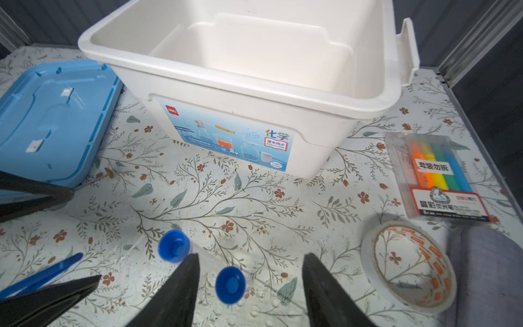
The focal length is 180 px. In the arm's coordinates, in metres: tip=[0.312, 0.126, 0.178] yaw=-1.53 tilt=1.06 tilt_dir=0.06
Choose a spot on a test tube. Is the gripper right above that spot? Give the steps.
Test tube: pixel (229, 284)
Spot straight below the gripper: (253, 280)
Offset right in the picture: about -0.010 m
Offset up in the picture: about -0.009 m
Picture right, in the arm's axes = (cos(yaw), sin(yaw)) = (cos(-1.53), sin(-1.53)) = (0.041, -0.999)
Picture up, in the arm's axes = (-sin(yaw), cos(yaw)) = (0.999, 0.041)
Move = offset right * picture right + offset up * picture up = -0.010 * (0.041, -0.999) + (-0.009) * (0.999, 0.041) = (-0.009, 0.010) m
Target = tip + move = (0.312, 0.126) + (-0.009, 0.010) = (0.303, 0.136) m
Length of the move = sqrt((-0.009)^2 + 0.010^2) = 0.013 m
Lined up (within 0.02 m)? 0.013 < 0.02, so yes
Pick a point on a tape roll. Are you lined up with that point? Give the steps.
Tape roll: pixel (410, 266)
Spot straight below the gripper: (253, 280)
Offset right in the picture: about 0.200 m
Offset up in the picture: about 0.012 m
Picture right, in the arm's axes = (cos(yaw), sin(yaw)) = (cos(-1.53), sin(-1.53)) = (0.041, -0.999)
Picture up, in the arm's axes = (-sin(yaw), cos(yaw)) = (0.999, 0.041)
Move = offset right * picture right + offset up * picture up = 0.200 * (0.041, -0.999) + 0.012 * (0.999, 0.041) = (0.020, -0.199) m
Target = tip + move = (0.312, 0.126) + (0.020, -0.199) = (0.332, -0.073) m
Length of the move = sqrt(0.020^2 + (-0.199)^2) = 0.200 m
Lined up (within 0.02 m)? 0.200 >= 0.02, so no
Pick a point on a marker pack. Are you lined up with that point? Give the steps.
Marker pack: pixel (436, 175)
Spot straight below the gripper: (253, 280)
Offset right in the picture: about 0.277 m
Offset up in the picture: about 0.122 m
Picture right, in the arm's axes = (cos(yaw), sin(yaw)) = (cos(-1.53), sin(-1.53)) = (0.041, -0.999)
Picture up, in the arm's axes = (-sin(yaw), cos(yaw)) = (0.999, 0.041)
Move = offset right * picture right + offset up * picture up = 0.277 * (0.041, -0.999) + 0.122 * (0.999, 0.041) = (0.133, -0.272) m
Target = tip + move = (0.312, 0.126) + (0.133, -0.272) = (0.445, -0.146) m
Length of the move = sqrt(0.133^2 + (-0.272)^2) = 0.303 m
Lined up (within 0.02 m)? 0.303 >= 0.02, so no
